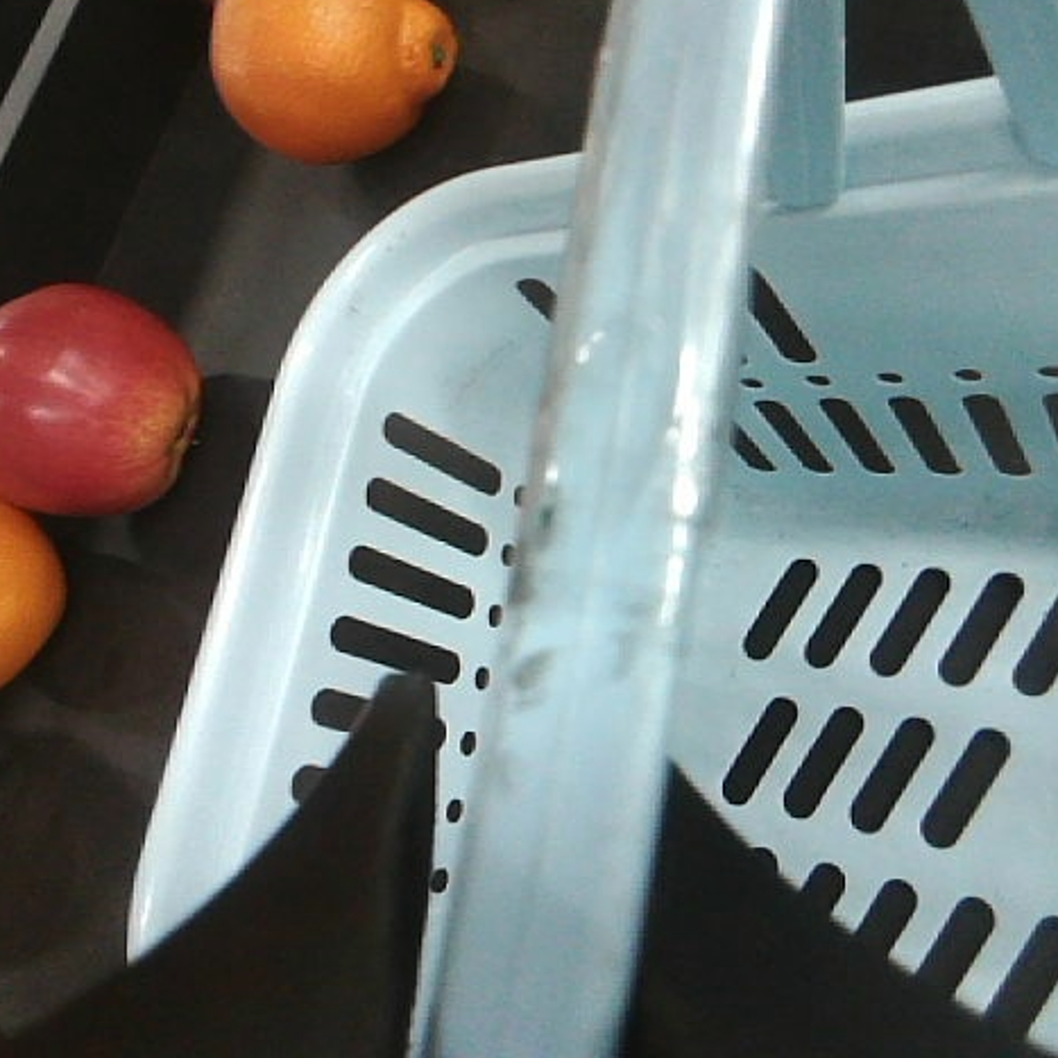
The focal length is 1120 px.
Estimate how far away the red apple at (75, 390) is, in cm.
43.5
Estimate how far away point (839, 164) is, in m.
0.198
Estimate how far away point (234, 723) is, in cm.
22.7
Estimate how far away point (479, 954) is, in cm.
7.3
